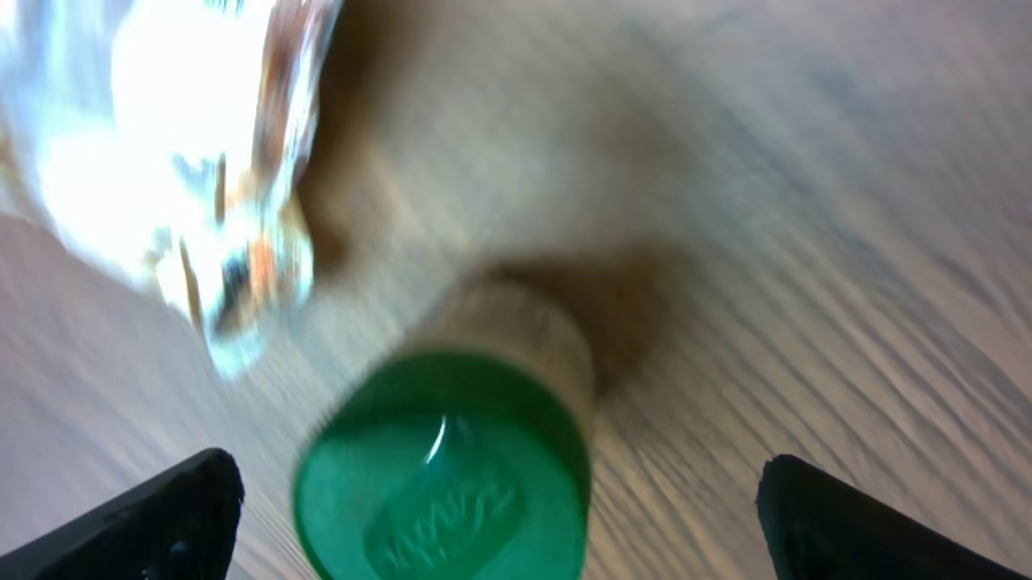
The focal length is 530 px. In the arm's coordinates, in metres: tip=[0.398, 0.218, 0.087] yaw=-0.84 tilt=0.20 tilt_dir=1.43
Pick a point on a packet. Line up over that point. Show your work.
Packet: at (158, 89)
Spot straight below the gripper: (513, 465)
Gap right in the picture ≈ -0.105 m
Gap up in the picture ≈ 0.073 m
Picture right, in the arm's axes = (cos(yaw), sin(yaw)) = (cos(-0.84), sin(-0.84)) = (0.667, -0.745)
Picture up, in the arm's axes = (-sin(yaw), cos(yaw)) = (0.745, 0.667)
Move = gap right · picture right + gap up · picture up = -0.105 · (0.667, -0.745) + 0.073 · (0.745, 0.667) = (-0.016, 0.127) m
Goal = tip + move = (0.398, 0.218) + (-0.016, 0.127) = (0.382, 0.345) m
Length of the move = √((-0.016)² + 0.127²) = 0.128 m
Lined up already (within 0.02 m)? 0.128 ≥ 0.02, so no
